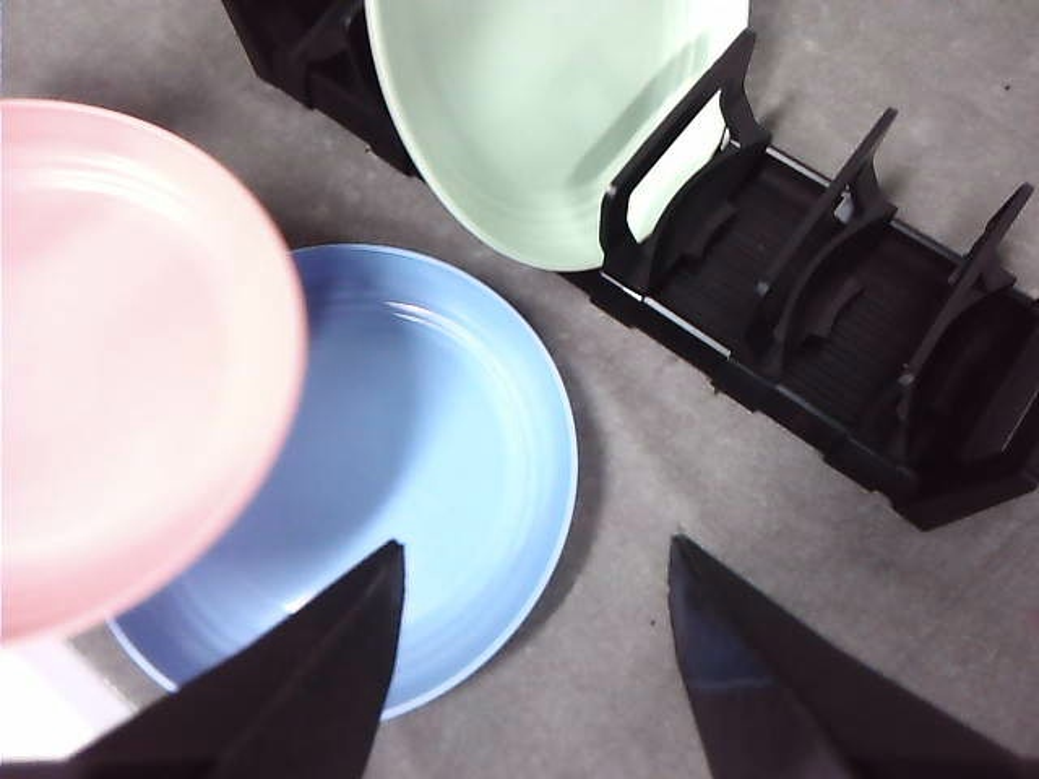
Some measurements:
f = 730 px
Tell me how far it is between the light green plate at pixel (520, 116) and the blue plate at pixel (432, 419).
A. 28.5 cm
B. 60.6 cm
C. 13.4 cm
C
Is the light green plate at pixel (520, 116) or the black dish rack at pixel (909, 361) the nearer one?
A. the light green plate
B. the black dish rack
B
